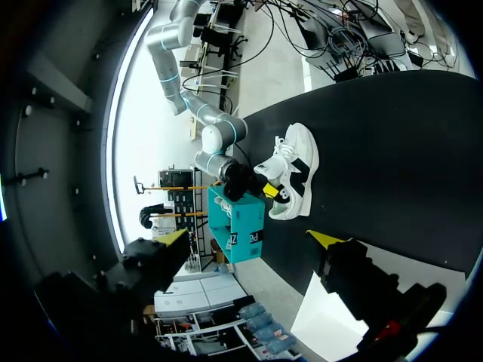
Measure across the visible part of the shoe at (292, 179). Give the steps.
Actual span ≈ 24.7 cm
Opposite edges: (278, 137), (304, 215)
Span in the image = sqrt((304 - 278)^2 + (215 - 137)^2) = 82 px
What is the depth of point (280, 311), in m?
1.65
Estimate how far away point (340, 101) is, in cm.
32.9
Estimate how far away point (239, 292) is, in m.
2.59
